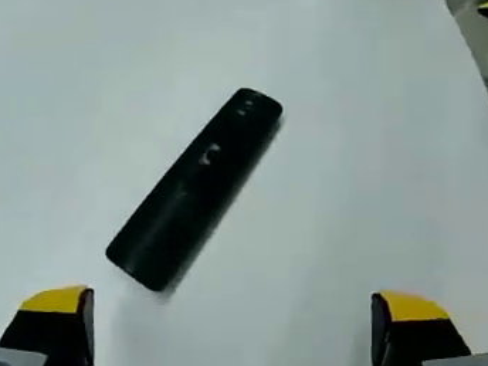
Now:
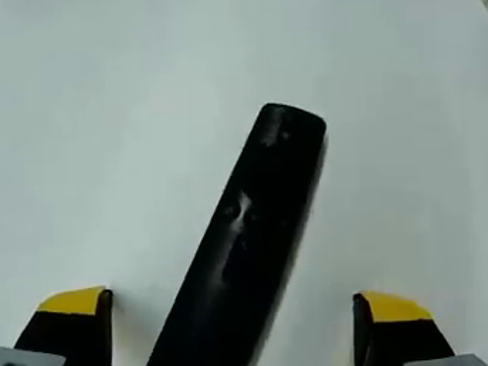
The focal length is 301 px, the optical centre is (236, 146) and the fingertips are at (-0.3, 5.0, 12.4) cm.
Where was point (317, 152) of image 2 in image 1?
[270, 126]
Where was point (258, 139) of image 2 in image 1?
[230, 109]
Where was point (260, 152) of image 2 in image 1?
[229, 117]
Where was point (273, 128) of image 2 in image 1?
[241, 103]
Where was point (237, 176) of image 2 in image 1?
[207, 129]
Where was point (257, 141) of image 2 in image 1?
[229, 110]
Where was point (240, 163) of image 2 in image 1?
[210, 125]
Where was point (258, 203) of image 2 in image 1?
[222, 149]
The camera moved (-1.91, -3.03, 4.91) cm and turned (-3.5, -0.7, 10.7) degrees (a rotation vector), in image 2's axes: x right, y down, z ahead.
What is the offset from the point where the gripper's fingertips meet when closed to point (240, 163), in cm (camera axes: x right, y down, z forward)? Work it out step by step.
Match in image 1: (210, 125)
Lens distortion: small
With the camera's turn undone = (210, 125) rotated by (3.5, 0.7, -10.7) degrees = (208, 111)
Shift in y = 111 - 163 = -52 px
Pixels from centre = 111 - 146 = -35 px
Depth = (focal length * move down - pixels from centre * move ahead) / shift = (301 * (-3.03) - (-35) * 4.91) / (-52) = (-912.03 - (-171.85)) / (-52) = -740.18 / (-52) = 14.2 cm
Right of the camera = (x - centre x) * depth / focal length = (240 - 236) * 14.2 / 301 = 0.2 cm
Down from the camera = (y - centre y) * depth / focal length = (163 - 146) * 14.2 / 301 = 0.8 cm
From the fingertips = (right, down, depth) - fingertips = (0.2, 0.8, 14.2) - (-0.3, 5.0, 12.4) = (0.5, -4.2, 1.8) cm
If I closed now, would that point be between the fingertips? no
